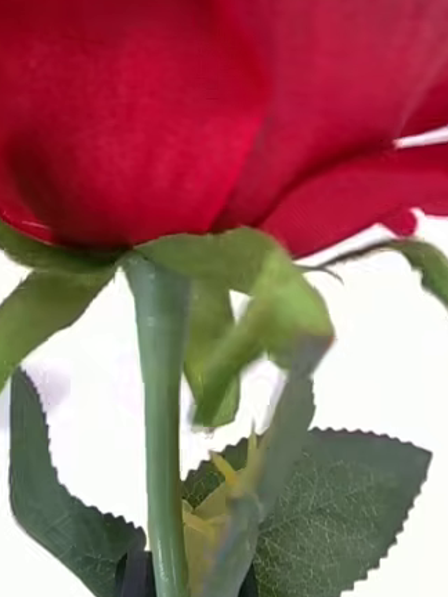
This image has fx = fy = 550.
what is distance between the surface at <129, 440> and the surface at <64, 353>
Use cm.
About 3.7 cm.
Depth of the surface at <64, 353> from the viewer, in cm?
About 17.7 cm.
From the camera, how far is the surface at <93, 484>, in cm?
About 18.7 cm.
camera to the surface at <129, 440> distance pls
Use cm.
About 18.1 cm.
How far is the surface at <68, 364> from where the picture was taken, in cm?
About 17.8 cm.
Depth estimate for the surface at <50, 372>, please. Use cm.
About 17.9 cm.
